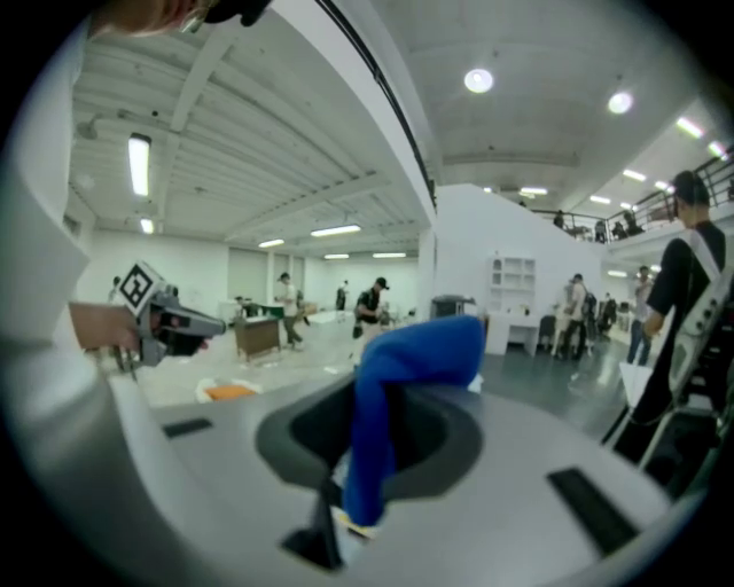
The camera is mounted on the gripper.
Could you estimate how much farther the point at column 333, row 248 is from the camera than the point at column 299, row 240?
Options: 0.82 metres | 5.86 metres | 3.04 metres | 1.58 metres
0.82 metres
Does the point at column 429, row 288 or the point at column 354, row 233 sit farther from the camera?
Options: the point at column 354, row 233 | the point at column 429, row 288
the point at column 354, row 233
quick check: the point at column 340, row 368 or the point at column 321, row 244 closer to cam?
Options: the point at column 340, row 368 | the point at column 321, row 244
the point at column 340, row 368
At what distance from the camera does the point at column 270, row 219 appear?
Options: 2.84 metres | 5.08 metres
2.84 metres
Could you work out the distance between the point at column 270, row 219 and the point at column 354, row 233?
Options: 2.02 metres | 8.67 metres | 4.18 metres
2.02 metres
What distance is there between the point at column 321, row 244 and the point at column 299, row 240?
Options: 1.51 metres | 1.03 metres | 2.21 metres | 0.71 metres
0.71 metres
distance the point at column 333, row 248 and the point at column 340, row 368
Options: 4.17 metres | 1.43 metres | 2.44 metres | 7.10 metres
4.17 metres
